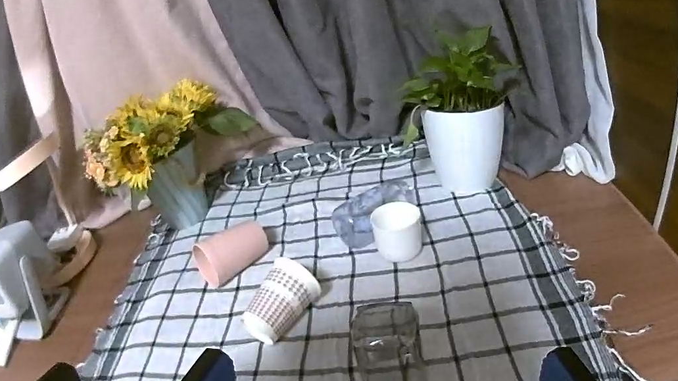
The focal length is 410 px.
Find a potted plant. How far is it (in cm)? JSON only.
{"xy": [459, 91], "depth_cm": 61.4}
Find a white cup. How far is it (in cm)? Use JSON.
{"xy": [397, 222], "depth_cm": 54.5}
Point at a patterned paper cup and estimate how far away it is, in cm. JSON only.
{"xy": [287, 290], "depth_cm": 47.2}
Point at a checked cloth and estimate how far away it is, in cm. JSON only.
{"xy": [496, 296], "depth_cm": 48.5}
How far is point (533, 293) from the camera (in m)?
0.477
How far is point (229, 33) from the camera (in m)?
0.694
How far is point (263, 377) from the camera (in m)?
0.434
